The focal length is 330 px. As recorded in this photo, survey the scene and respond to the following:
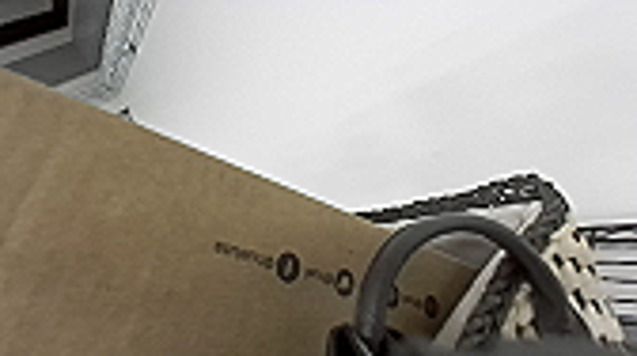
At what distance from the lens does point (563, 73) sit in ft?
1.282
